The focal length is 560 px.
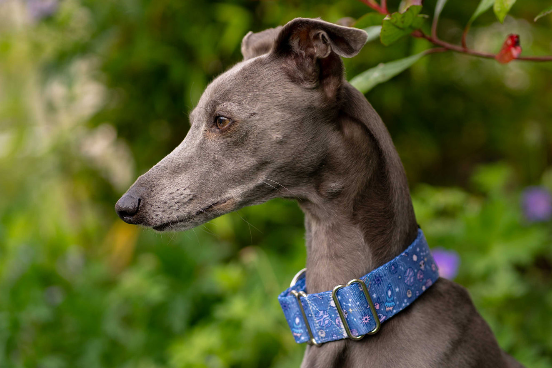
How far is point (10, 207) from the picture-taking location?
4925 mm

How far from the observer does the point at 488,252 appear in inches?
125

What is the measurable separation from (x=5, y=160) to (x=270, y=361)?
3300 mm

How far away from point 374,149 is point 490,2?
0.62 m

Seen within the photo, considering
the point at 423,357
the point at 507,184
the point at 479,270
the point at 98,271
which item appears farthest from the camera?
the point at 507,184

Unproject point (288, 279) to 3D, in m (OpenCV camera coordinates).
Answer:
(0.08, 0.60, 3.47)

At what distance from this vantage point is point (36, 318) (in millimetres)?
3349

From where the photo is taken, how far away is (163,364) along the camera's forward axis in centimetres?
348

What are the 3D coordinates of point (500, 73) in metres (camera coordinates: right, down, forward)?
(1.88, -0.93, 4.66)

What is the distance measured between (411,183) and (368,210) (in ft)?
10.7

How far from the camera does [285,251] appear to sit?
430 cm

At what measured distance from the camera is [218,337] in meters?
3.00

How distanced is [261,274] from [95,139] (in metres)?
2.18

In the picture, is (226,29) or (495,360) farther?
(226,29)

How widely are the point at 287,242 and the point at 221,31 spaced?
163 centimetres

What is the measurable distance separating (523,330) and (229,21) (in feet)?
8.80

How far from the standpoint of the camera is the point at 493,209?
3.29 m

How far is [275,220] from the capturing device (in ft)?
13.9

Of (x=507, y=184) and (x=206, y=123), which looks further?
(x=507, y=184)

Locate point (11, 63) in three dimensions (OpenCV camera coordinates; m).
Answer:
(-2.30, -1.05, 4.83)

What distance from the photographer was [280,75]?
157cm

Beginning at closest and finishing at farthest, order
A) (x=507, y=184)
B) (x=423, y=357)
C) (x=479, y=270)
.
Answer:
(x=423, y=357) → (x=479, y=270) → (x=507, y=184)
